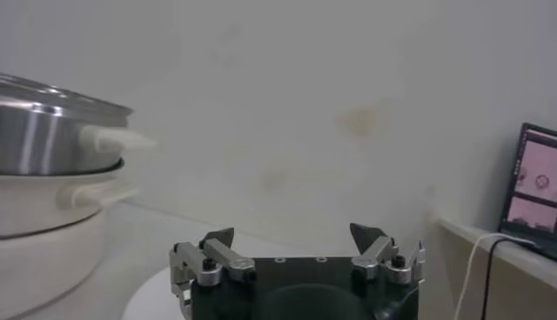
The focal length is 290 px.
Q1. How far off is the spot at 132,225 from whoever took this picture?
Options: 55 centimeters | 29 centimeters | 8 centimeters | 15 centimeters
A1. 55 centimeters

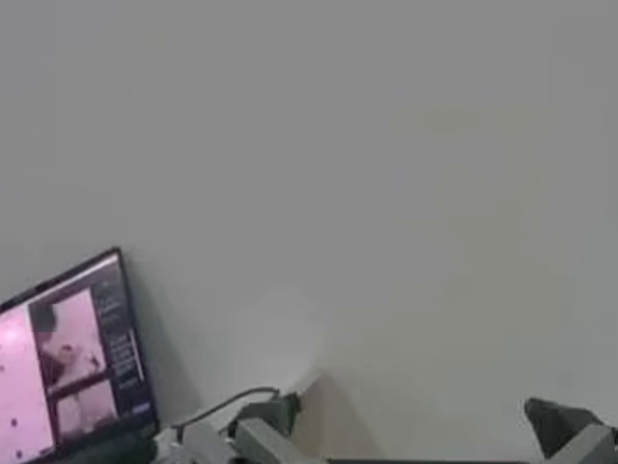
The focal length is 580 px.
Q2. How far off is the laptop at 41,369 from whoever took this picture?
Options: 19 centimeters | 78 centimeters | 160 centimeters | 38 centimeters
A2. 78 centimeters

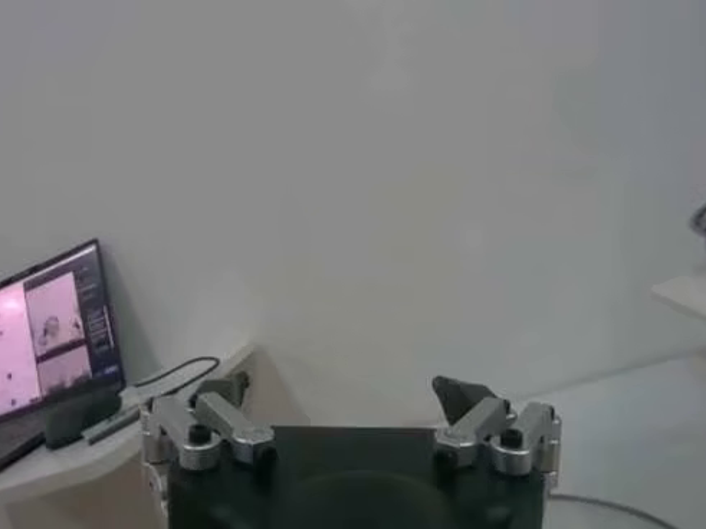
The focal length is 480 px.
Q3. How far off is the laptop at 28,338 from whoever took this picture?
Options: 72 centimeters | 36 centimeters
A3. 72 centimeters

